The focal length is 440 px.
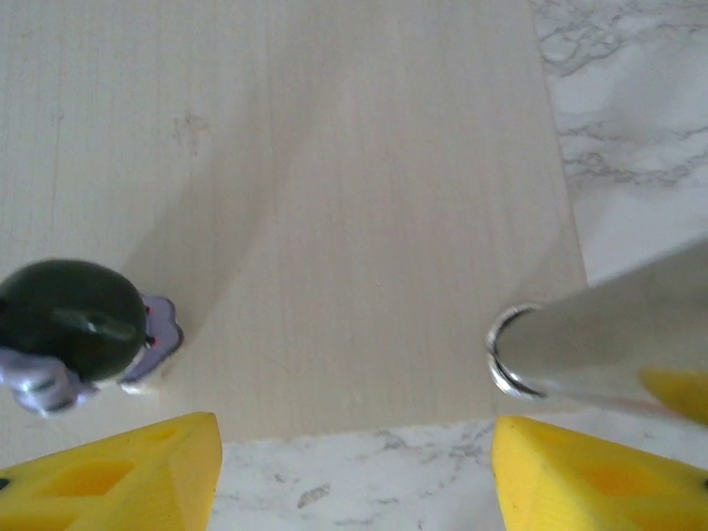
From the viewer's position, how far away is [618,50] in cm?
23.0

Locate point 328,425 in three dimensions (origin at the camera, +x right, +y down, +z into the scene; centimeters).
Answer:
(-0.8, 4.9, 13.5)

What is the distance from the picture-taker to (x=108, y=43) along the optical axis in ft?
0.540

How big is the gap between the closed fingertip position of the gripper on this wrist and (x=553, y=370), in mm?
49

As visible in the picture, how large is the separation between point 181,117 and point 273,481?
15.6cm

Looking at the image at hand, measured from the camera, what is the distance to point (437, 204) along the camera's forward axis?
0.148 metres

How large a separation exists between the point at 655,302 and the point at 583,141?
18.7cm

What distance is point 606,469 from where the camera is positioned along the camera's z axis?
70 millimetres

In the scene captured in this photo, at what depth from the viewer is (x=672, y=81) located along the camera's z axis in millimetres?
225

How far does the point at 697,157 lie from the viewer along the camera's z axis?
0.217 meters

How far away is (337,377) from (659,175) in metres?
0.194

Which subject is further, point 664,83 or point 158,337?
point 664,83

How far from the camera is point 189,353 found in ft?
0.461

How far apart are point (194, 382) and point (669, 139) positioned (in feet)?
0.814

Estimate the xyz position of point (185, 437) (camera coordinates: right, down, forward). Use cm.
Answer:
(-3.0, 3.0, 7.8)

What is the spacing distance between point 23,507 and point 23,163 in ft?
0.464

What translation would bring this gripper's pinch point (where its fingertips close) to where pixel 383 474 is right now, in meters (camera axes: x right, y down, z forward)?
(0.013, 0.055, 0.099)

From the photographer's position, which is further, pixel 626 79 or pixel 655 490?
pixel 626 79

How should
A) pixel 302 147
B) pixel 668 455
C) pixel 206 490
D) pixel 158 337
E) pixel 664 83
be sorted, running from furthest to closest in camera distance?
pixel 664 83 → pixel 668 455 → pixel 302 147 → pixel 158 337 → pixel 206 490

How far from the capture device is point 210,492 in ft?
0.293

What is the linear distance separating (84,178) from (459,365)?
0.145m

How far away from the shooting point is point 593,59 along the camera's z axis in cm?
22.9

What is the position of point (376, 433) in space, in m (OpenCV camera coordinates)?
(0.010, 0.074, 0.195)

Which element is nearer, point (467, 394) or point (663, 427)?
point (467, 394)

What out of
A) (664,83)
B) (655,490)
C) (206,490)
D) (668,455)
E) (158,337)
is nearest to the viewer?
(655,490)

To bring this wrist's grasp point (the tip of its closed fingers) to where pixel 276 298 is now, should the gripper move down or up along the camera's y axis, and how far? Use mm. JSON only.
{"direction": "up", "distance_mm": 27}

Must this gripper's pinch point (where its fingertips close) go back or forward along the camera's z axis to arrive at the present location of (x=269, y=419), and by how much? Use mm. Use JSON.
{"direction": "forward", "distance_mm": 43}
